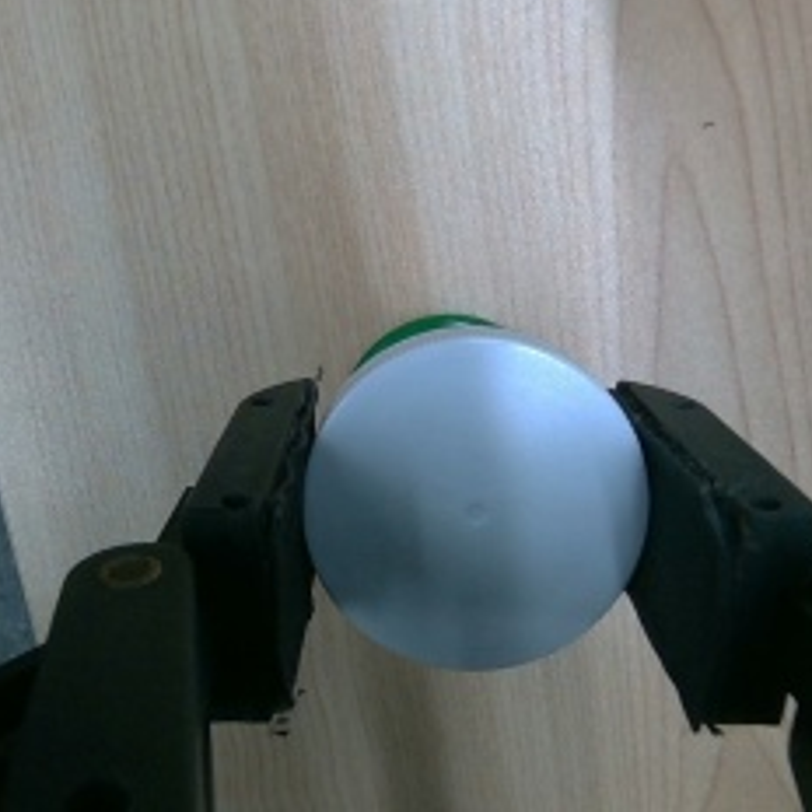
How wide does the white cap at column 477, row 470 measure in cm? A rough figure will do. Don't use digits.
Four centimetres
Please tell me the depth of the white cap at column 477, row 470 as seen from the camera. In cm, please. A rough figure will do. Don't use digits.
Eight centimetres
